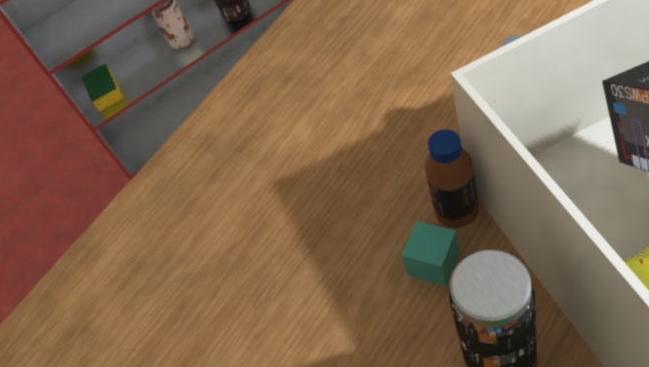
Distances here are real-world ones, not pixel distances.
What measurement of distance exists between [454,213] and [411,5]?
13.88 inches

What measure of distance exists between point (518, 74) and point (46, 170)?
6.065 feet

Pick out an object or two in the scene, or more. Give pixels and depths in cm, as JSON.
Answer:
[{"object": "cube", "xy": [431, 253], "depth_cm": 66.9}, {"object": "jar", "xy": [495, 318], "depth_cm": 50.7}, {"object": "bottle", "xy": [451, 180], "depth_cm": 66.1}]

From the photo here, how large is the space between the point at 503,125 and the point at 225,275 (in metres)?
0.34

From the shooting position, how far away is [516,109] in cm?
68.1

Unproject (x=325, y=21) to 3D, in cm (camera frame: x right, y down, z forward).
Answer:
(0.2, -21.8, 96.1)

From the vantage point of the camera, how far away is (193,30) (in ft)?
5.83

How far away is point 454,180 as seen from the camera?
66.1 centimetres

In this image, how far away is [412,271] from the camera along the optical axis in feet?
2.28

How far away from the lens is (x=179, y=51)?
5.719 ft

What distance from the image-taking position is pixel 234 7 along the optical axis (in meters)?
1.72

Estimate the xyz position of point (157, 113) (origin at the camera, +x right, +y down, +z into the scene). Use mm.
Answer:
(-447, -187, 1913)

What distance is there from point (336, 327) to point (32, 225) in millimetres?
1613

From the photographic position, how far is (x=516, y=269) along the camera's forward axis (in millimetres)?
524

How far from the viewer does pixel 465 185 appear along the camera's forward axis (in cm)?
67.4
